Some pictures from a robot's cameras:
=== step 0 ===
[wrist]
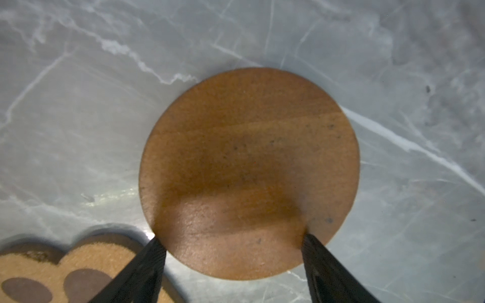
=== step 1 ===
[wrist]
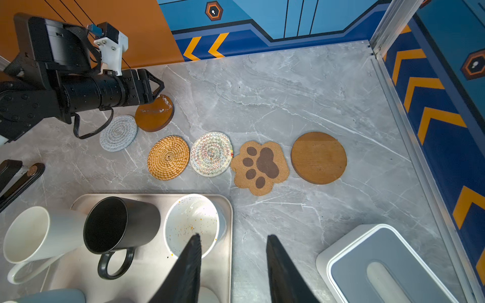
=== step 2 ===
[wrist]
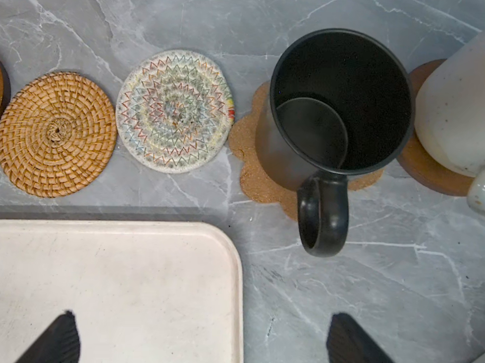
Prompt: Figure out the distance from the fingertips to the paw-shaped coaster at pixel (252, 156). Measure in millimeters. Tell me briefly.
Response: The gap is 193 mm.

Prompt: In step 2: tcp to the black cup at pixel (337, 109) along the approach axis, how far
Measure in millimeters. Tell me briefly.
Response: Around 193 mm to go.

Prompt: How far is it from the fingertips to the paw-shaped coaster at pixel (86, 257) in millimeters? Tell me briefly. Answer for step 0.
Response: Something like 82 mm.

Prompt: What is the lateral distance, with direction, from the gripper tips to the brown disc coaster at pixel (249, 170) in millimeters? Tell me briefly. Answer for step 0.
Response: 7 mm right, more or less.

